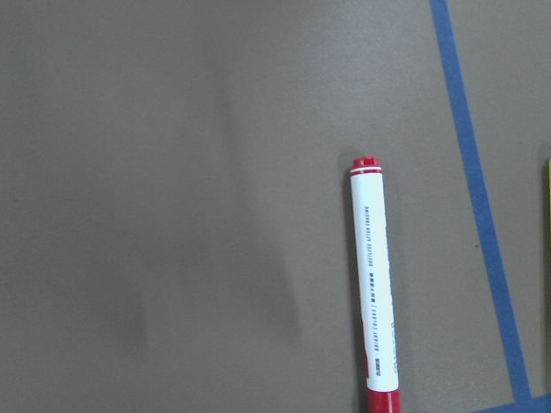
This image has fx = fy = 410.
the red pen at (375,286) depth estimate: 18.7 cm
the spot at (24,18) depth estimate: 19.8 cm
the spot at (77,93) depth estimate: 19.8 cm
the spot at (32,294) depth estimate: 18.8 cm
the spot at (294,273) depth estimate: 19.9 cm
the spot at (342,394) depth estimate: 19.6 cm
